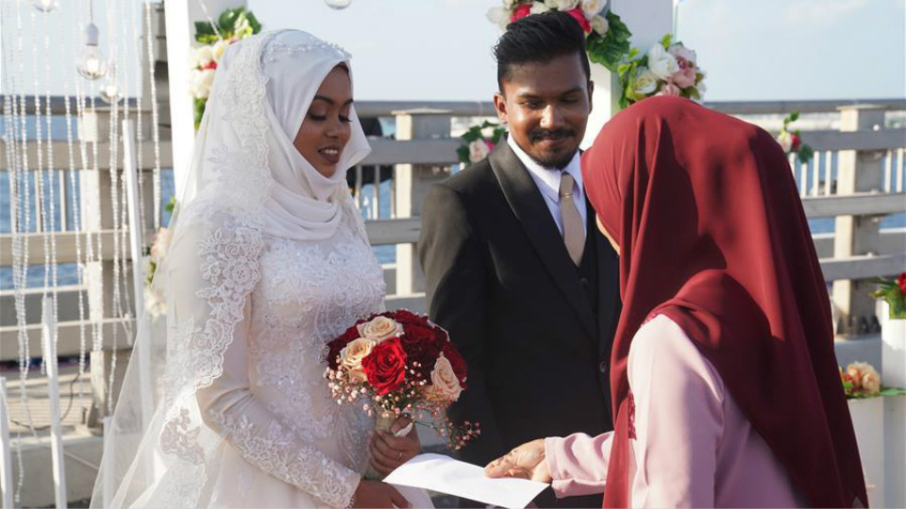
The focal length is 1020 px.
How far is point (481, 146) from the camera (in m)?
5.562
